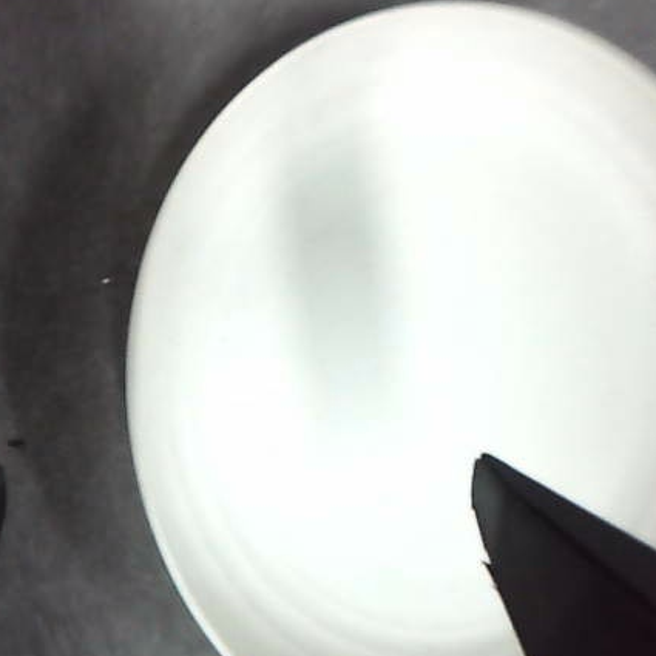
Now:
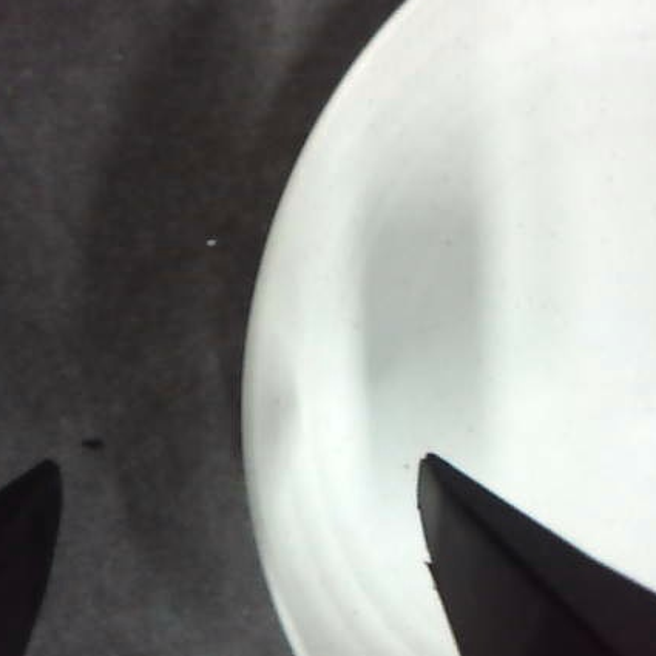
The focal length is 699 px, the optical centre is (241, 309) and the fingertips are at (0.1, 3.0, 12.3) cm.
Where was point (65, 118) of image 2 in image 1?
out of view
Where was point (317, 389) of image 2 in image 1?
[193, 394]
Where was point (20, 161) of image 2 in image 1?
out of view
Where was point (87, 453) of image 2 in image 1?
[12, 450]
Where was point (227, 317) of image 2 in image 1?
[121, 338]
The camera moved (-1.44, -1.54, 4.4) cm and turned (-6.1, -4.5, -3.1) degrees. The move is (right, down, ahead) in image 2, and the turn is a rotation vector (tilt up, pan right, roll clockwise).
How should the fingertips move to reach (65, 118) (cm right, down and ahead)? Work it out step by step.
Same point in image 1: out of view, so can't triangulate
Depth by eye ~ 13.8 cm
Right of the camera = (x - centre x) * depth / focal length = (65 - 241) * 13.8 / 699 = -3.5 cm
Down from the camera = (y - centre y) * depth / focal length = (118 - 309) * 13.8 / 699 = -3.8 cm
From the fingertips = (right, down, depth) - fingertips = (-3.5, -3.8, 13.8) - (0.1, 3.0, 12.3) = (-3.6, -6.8, 1.5) cm
Would the fingertips close on that exact spot? no
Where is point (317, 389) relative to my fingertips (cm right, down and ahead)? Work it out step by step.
Same point in image 1: (193, 394)
Lens distortion: small
With the camera's turn undone = (193, 394) rotated by (6.1, 4.5, 3.1) degrees = (246, 318)
Shift in x = 246 - 317 = -71 px
Pixels from centre = 246 - 241 = 5 px
Depth = (focal length * move right - pixels from centre * move ahead) / shift = (699 * (-1.44) - 5 * 4.4) / (-71) = (-1006.56 - 22) / (-71) = -1028.56 / (-71) = 14.5 cm
Right of the camera = (x - centre x) * depth / focal length = (317 - 241) * 14.5 / 699 = 1.6 cm
Down from the camera = (y - centre y) * depth / focal length = (389 - 309) * 14.5 / 699 = 1.7 cm
From the fingertips = (right, down, depth) - fingertips = (1.6, 1.7, 14.5) - (0.1, 3.0, 12.3) = (1.5, -1.3, 2.2) cm
Would the fingertips close on that exact spot? no
